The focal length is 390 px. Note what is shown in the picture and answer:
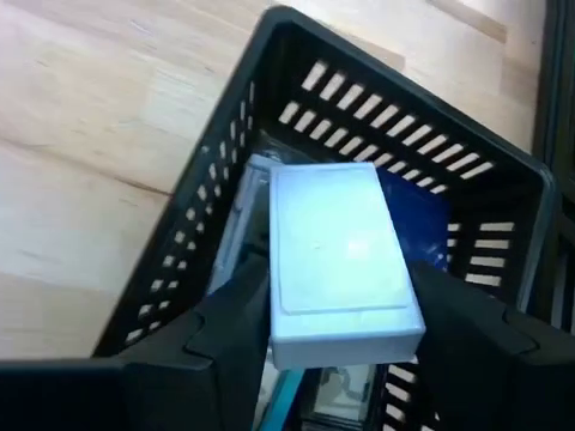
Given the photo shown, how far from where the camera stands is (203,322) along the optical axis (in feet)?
0.233

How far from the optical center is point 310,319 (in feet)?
0.285

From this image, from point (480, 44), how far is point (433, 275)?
0.621ft

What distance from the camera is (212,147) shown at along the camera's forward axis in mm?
103

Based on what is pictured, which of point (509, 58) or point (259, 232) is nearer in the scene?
point (259, 232)

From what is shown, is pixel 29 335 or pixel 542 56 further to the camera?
pixel 542 56

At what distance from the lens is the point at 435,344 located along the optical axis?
8.5cm

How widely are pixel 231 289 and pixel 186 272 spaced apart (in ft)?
0.184

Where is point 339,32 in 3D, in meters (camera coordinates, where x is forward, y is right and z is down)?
(0.198, 0.027, -0.093)

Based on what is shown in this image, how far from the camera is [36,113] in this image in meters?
0.159

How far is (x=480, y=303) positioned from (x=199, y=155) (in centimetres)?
7.4

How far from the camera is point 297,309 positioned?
8.8 centimetres

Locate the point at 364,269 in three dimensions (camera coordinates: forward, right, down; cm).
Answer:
(9.5, 1.9, 1.3)

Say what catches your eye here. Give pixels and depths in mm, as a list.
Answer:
- white rectangular block [340, 258]: 99 mm
- black ribbed tray [490, 168]: 138 mm

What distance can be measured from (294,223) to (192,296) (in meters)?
0.056

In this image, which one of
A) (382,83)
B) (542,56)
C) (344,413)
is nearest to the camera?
(382,83)

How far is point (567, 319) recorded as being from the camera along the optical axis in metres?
0.174

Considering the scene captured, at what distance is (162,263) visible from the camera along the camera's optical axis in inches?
4.10
